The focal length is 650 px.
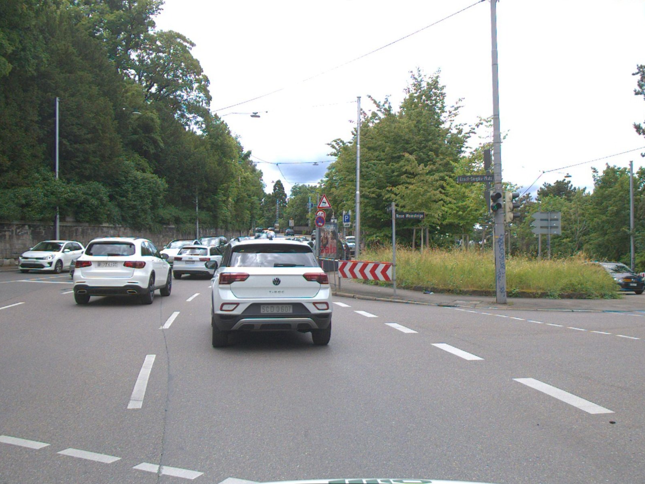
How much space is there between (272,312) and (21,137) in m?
29.7

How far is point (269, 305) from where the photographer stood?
8670 millimetres

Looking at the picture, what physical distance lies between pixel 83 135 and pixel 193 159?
777 inches

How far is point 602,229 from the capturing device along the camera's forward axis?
60885 millimetres

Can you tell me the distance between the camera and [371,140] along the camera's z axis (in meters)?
38.8

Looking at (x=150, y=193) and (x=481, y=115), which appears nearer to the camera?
(x=481, y=115)

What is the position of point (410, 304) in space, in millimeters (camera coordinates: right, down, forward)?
(2457, 1665, 18024)

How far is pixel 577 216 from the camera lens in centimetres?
7339

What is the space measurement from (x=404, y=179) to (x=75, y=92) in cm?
2045

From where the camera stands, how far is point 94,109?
40781 millimetres

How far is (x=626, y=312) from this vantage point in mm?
16722

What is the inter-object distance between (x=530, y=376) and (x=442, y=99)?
34.4m

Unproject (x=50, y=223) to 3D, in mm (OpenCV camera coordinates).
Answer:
(-14889, -988, 36296)

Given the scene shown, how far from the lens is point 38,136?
35.8 metres

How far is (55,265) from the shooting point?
30185 millimetres

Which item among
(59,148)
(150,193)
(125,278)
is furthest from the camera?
(150,193)

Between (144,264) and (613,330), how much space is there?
10.6 metres

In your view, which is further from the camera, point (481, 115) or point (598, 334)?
point (481, 115)

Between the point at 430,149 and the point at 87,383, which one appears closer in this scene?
the point at 87,383

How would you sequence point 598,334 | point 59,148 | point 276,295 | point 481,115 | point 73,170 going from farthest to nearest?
point 73,170
point 59,148
point 481,115
point 598,334
point 276,295

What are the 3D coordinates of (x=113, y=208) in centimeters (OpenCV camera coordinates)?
(-1375, -212, 4339)

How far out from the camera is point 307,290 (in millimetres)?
8848

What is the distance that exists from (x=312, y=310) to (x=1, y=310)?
31.5 feet
